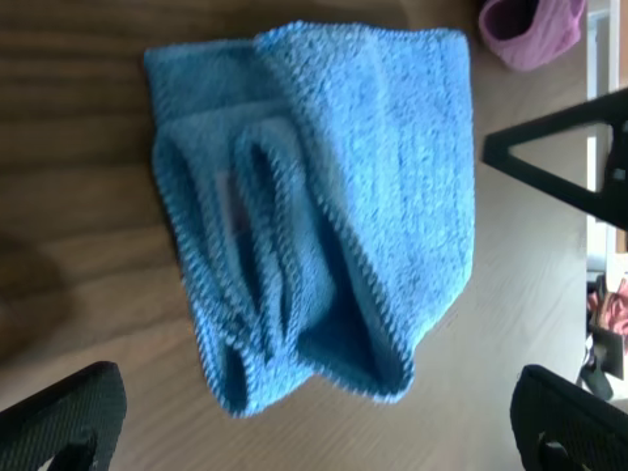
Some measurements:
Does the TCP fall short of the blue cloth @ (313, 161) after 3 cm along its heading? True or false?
true

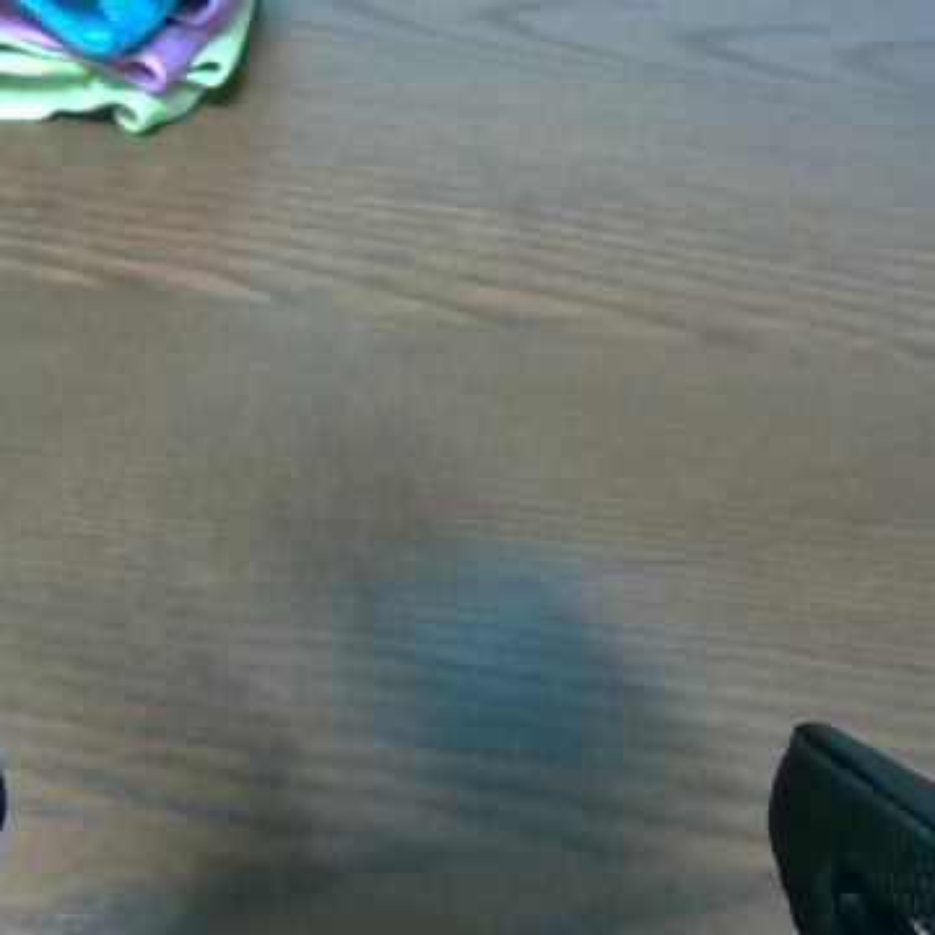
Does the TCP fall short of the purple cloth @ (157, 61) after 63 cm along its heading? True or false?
false

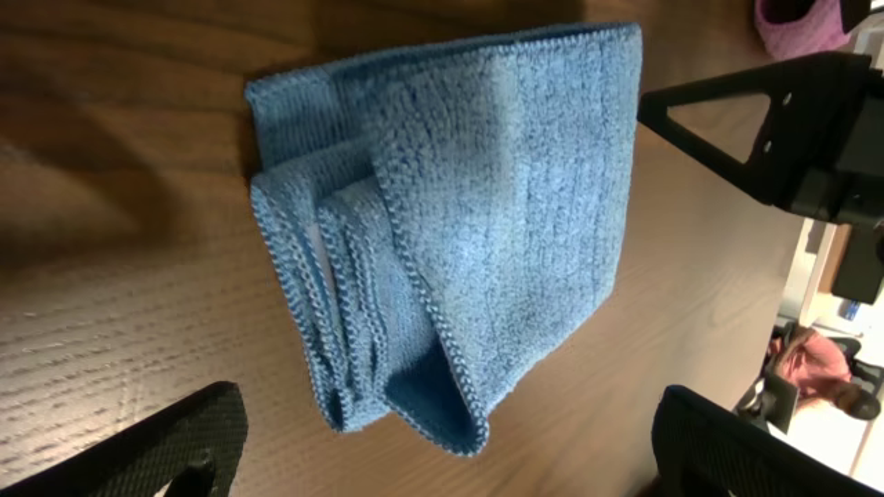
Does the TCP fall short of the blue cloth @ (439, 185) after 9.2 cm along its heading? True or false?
false

